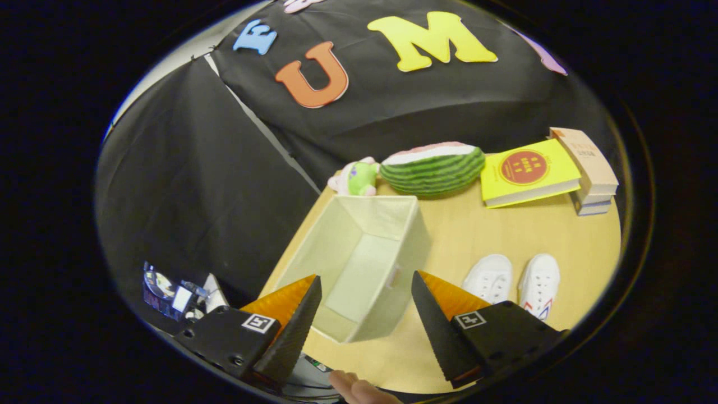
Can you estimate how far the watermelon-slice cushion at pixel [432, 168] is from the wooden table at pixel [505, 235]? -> Close to 251 millimetres.
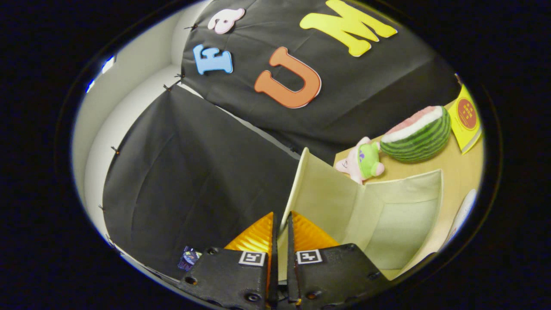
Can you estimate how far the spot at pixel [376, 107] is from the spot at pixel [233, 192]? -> Close to 976 millimetres.
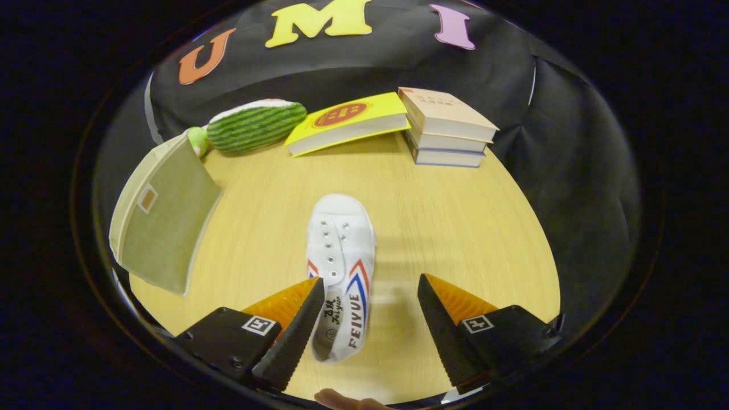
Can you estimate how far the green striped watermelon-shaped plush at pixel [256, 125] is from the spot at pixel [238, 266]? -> Close to 351 millimetres.
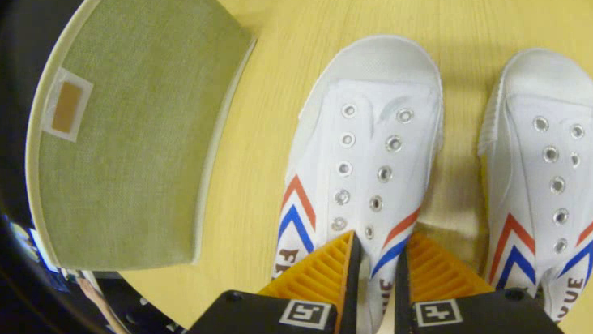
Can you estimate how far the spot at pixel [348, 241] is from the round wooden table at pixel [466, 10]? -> Close to 226 millimetres.
